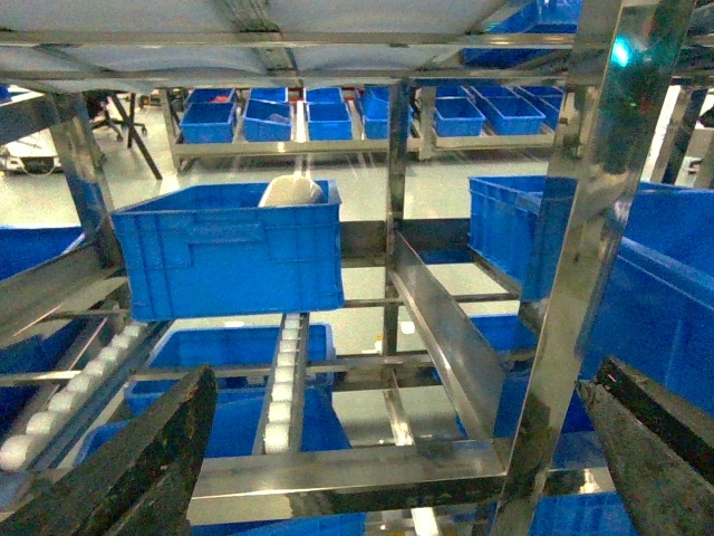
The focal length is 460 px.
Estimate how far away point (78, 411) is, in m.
0.490
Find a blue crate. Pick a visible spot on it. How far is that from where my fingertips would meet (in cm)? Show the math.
Where the fingertips would meet: at (408, 383), depth ≈ 10.0 cm
Blue crate: at (223, 252), depth ≈ 63.2 cm
Ahead = object depth - fingertip depth = 63.2 - 10.0 = 53.2 cm
Right of the fingertips ≈ -21.2 cm
Down from the fingertips ≈ -6.1 cm
Straight-line distance = sqrt(ahead^2 + right^2 + down^2) = sqrt(53.2^2 + (-21.2)^2 + (-6.1)^2) = 57.6 cm
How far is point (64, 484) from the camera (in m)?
0.066
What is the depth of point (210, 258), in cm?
63.4
